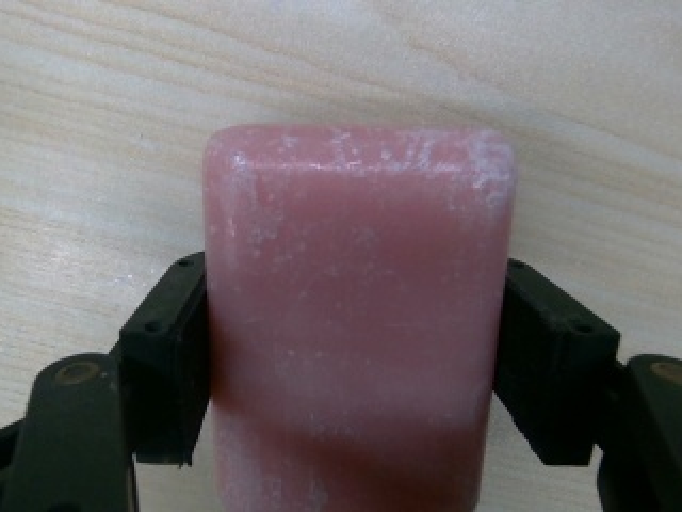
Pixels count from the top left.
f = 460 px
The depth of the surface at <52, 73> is 96 millimetres.
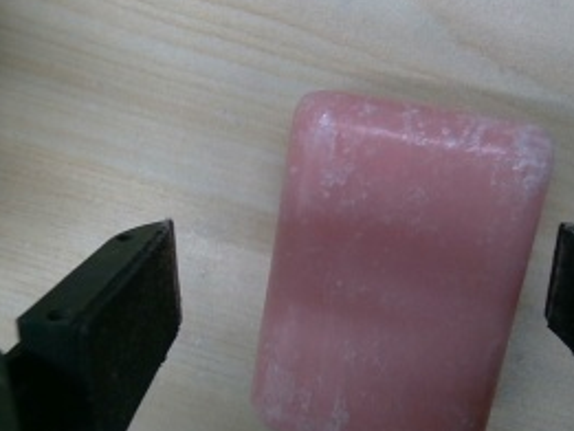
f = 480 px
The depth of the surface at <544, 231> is 115 millimetres.
